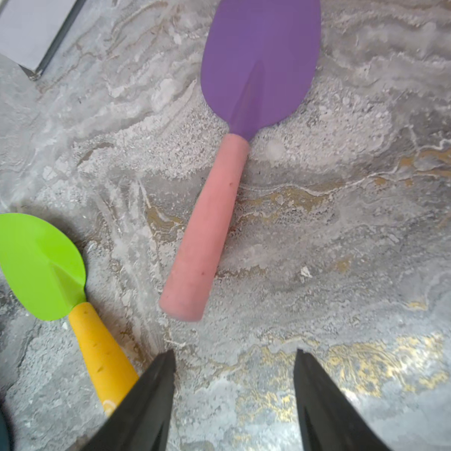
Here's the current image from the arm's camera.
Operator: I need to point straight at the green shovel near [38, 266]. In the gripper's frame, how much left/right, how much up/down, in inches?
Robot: Left 6.7 in, down 1.6 in
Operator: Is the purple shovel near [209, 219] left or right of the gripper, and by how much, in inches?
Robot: Left 0.6 in
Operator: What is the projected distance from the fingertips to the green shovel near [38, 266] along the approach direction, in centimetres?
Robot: Roughly 11.3 cm
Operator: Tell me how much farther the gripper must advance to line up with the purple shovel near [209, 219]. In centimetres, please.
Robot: Roughly 6.7 cm
